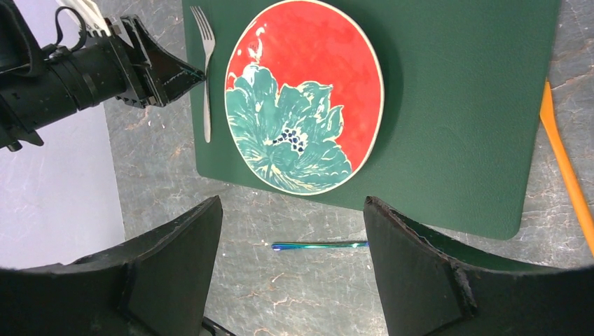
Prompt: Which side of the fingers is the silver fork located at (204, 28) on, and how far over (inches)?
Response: Looks like 5.2 in left.

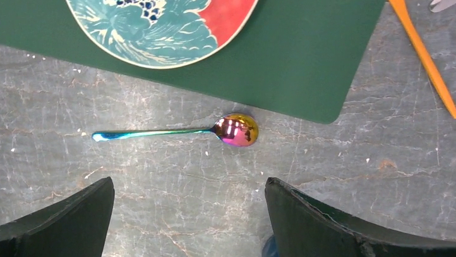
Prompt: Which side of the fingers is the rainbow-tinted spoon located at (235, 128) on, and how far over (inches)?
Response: Looks like 2.0 in right.

